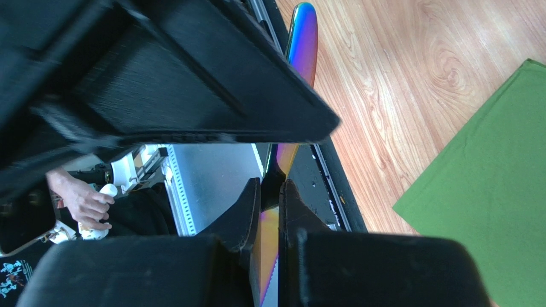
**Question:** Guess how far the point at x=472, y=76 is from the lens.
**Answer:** 27.1 cm

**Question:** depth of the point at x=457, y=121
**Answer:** 28.5 cm

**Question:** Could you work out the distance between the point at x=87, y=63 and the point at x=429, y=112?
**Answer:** 32.2 cm

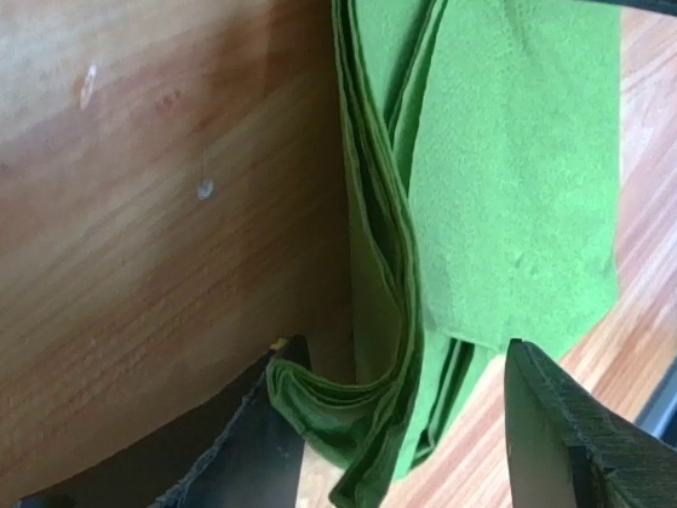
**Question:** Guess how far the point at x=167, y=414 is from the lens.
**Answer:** 13.4 cm

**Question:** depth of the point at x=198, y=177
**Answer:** 12.3 cm

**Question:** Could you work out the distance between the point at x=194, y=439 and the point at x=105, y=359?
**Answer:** 3.1 cm

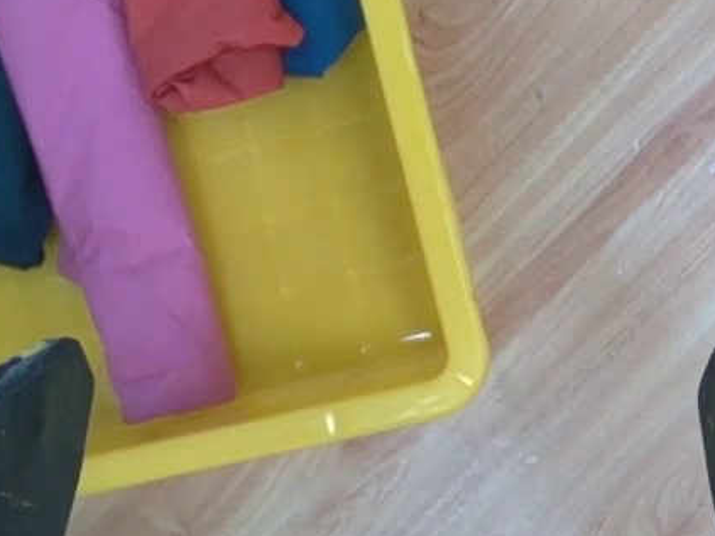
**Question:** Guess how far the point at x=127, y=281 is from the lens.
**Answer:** 38.3 cm

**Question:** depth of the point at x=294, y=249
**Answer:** 40.0 cm

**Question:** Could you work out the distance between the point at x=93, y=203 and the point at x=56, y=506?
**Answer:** 25.3 cm

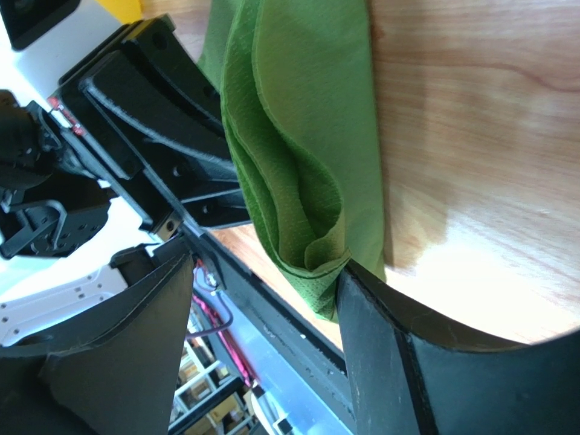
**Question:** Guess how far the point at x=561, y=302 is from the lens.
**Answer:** 13.2 cm

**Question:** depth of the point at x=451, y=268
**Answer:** 16.5 cm

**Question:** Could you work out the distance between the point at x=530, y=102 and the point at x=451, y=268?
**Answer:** 7.9 cm

